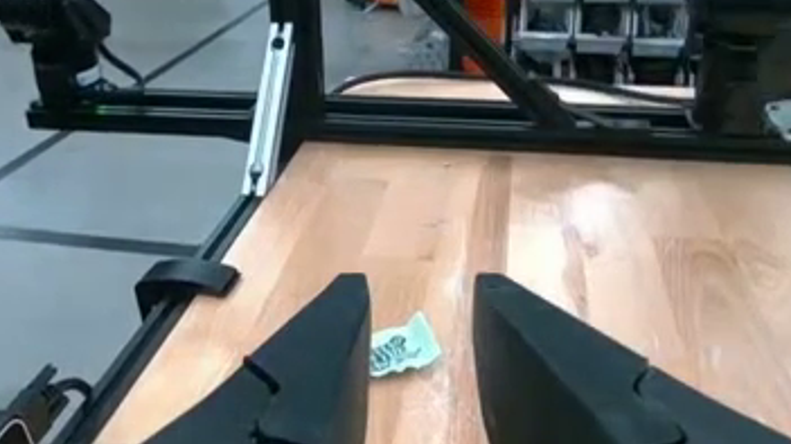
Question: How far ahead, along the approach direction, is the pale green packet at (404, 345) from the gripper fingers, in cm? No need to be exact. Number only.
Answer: 24

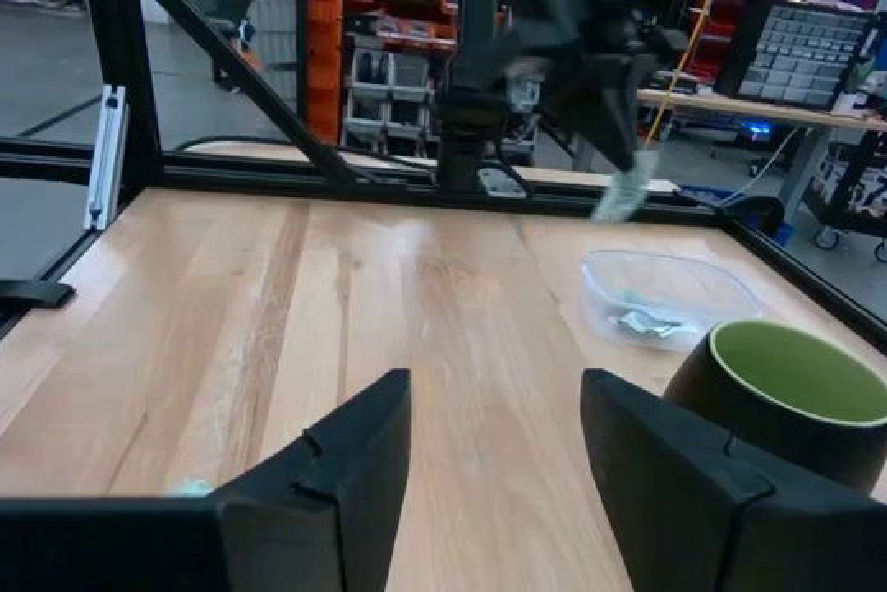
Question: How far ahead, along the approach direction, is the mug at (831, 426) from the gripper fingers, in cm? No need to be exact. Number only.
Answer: 10

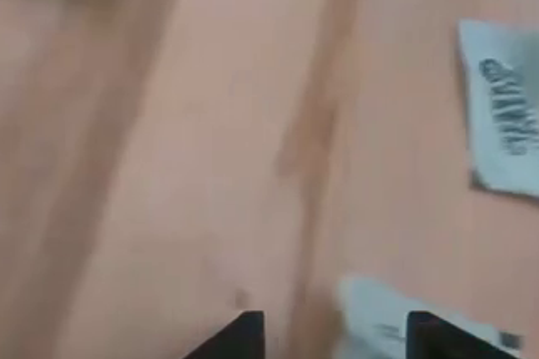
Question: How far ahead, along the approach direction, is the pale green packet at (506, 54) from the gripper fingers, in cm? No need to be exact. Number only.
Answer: 10

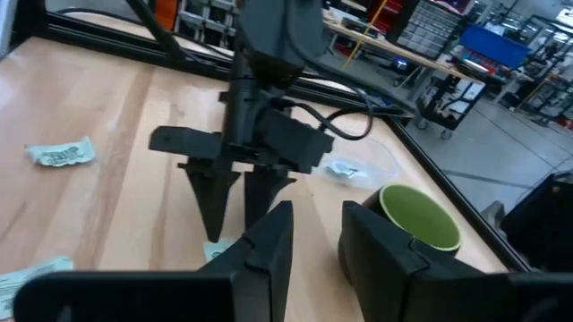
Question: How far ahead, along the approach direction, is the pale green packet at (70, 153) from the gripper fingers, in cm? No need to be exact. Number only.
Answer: 20

